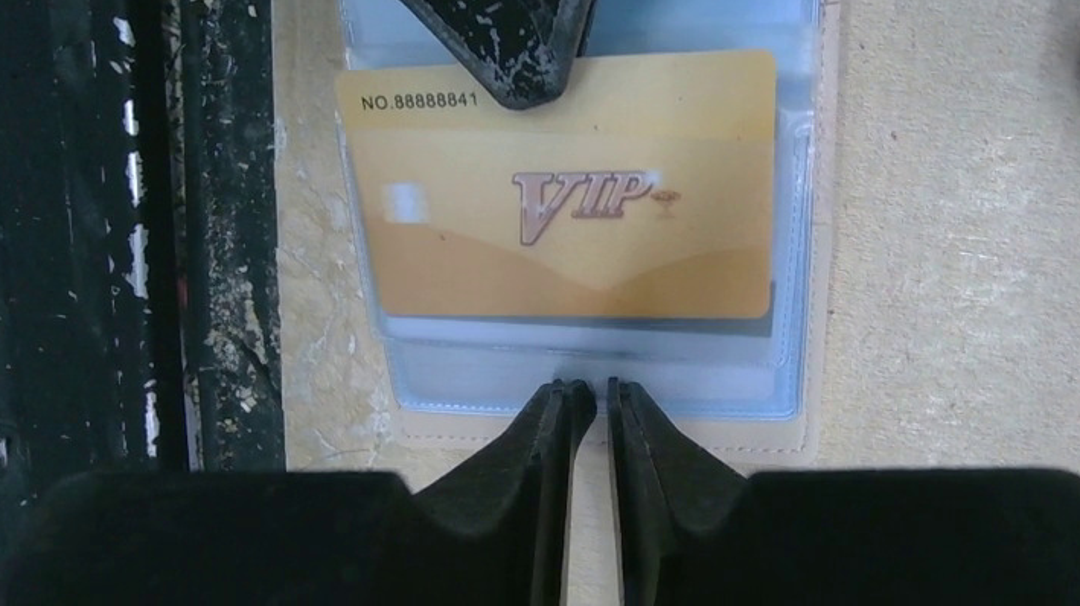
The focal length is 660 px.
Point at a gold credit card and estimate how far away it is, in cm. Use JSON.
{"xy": [582, 206], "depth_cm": 12.7}
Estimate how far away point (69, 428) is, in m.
0.18
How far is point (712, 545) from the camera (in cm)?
4.4
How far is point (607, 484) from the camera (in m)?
0.16
